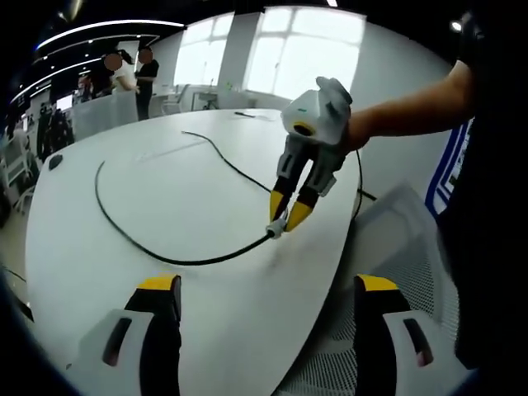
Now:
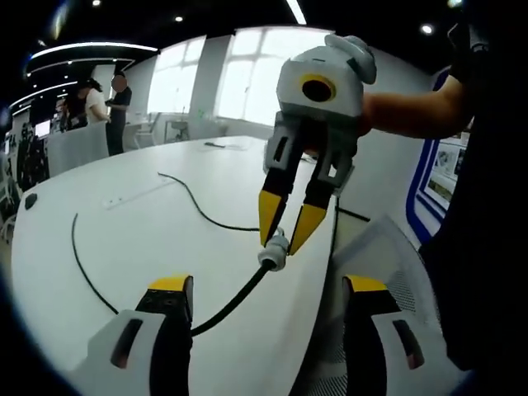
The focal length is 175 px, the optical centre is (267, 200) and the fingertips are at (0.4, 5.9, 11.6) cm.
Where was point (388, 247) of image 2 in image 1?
[410, 214]
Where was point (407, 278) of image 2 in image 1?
[426, 247]
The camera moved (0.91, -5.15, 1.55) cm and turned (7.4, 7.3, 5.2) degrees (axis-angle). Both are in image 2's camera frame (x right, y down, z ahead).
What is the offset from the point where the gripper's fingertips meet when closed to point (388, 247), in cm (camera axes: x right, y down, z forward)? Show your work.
In image 1: (410, 214)
Lens distortion: too large to triangulate
Estimated depth ≈ 26.2 cm
Right of the camera ≈ 22.8 cm
Down from the camera ≈ 8.9 cm
From the fingertips = (right, down, depth) − fingertips = (22.8, 8.9, 26.2) − (0.4, 5.9, 11.6) = (22.4, 3.0, 14.6) cm
Between the fingers? no
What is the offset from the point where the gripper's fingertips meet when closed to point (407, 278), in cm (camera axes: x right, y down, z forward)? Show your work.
In image 1: (426, 247)
Lens distortion: too large to triangulate
Estimated depth ≈ 18.5 cm
Right of the camera ≈ 21.6 cm
Down from the camera ≈ 12.1 cm
From the fingertips = (right, down, depth) − fingertips = (21.6, 12.1, 18.5) − (0.4, 5.9, 11.6) = (21.2, 6.2, 6.9) cm
Between the fingers? no
